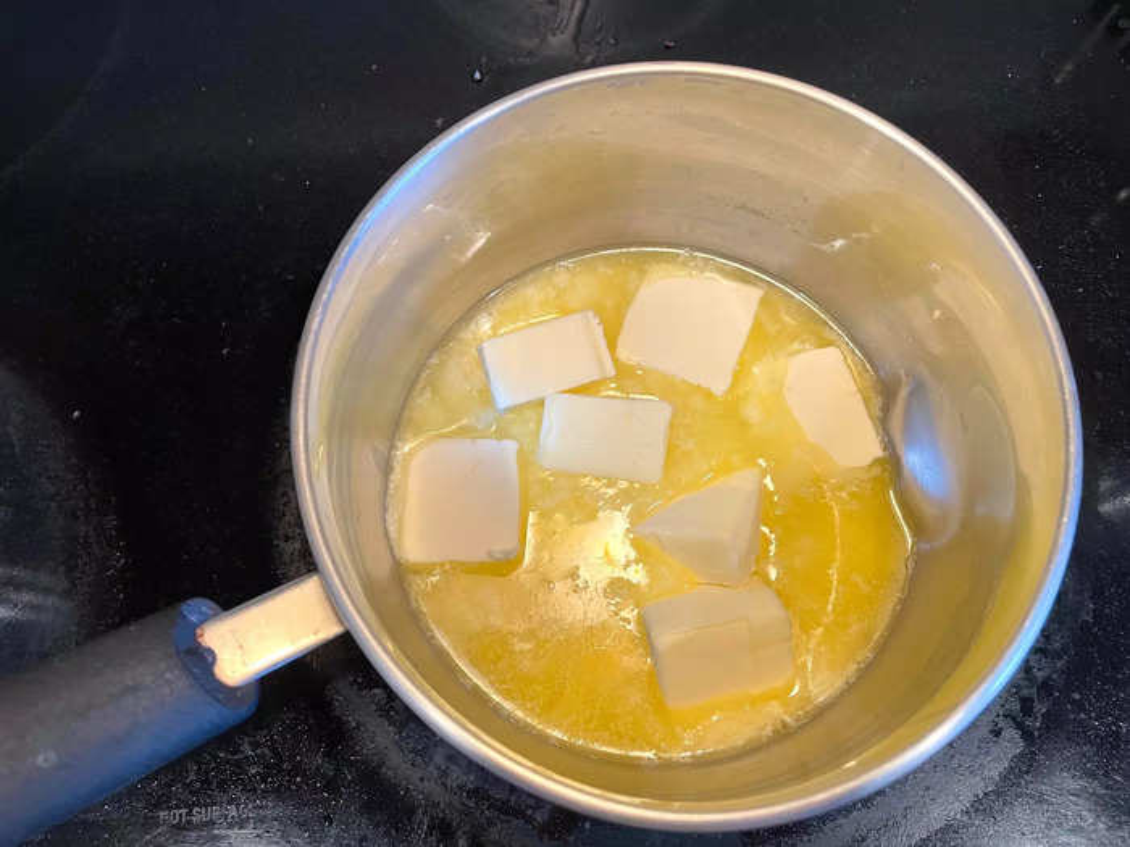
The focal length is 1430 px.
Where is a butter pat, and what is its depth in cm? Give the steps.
Position in the image: (690, 328)
Opposite edges: (617, 341), (753, 318)
Apparent size = √((753 - 617)² + (341 - 318)²) = 138 px
Real size ≈ 3.7 cm
Distance = focal length × real size / apparent size = 1430 × 3.7 / 138 = 38.3 cm
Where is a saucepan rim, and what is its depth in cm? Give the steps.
Position in the image: (536, 771)
Opposite edges: (330, 262), (988, 700)
Apparent size = √((988 - 330)² + (700 - 262)²) = 790 px
Real size ≈ 16.1 cm
Distance = focal length × real size / apparent size = 1430 × 16.1 / 790 = 29.1 cm
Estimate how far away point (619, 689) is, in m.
0.353
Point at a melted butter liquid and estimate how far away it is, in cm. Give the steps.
Position in the image: (611, 573)
Opposite edges: (422, 375), (862, 660)
Apparent size = √((862 - 422)² + (660 - 375)²) = 524 px
Real size ≈ 13.4 cm
Distance = focal length × real size / apparent size = 1430 × 13.4 / 524 = 36.6 cm
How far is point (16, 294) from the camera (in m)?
0.388
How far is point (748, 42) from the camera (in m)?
0.404
